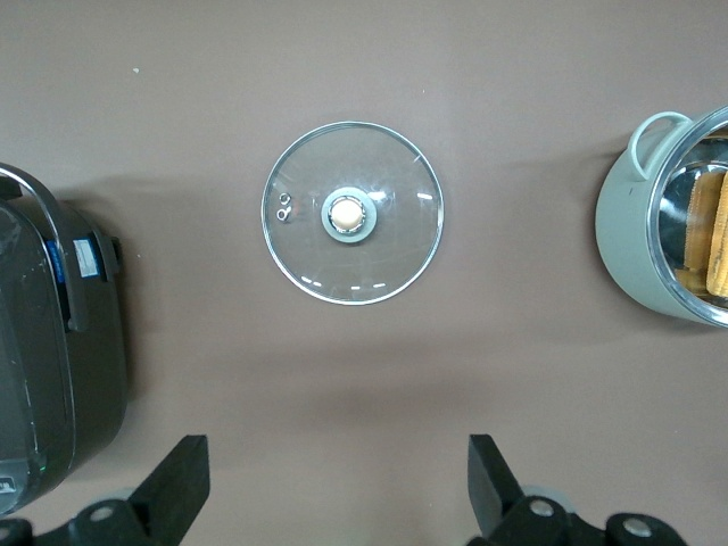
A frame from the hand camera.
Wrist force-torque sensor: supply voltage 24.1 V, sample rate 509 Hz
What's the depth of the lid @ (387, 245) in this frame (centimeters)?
59.0 centimeters
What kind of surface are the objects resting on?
They are on a plain, smooth greyish-brown surface.
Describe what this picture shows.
A round glass lid lies between a dark appliance with a handle on the left and a pale blue-green pot holding yellowish pieces on the right, with two black gripper fingers at the bottom edge.
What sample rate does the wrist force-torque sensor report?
The reported sample rate is 509 Hz.
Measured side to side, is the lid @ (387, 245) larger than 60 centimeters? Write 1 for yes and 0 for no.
0
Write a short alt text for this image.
Robot gripper view of a clear lid, a pot and a dark appliance on a plain surface.
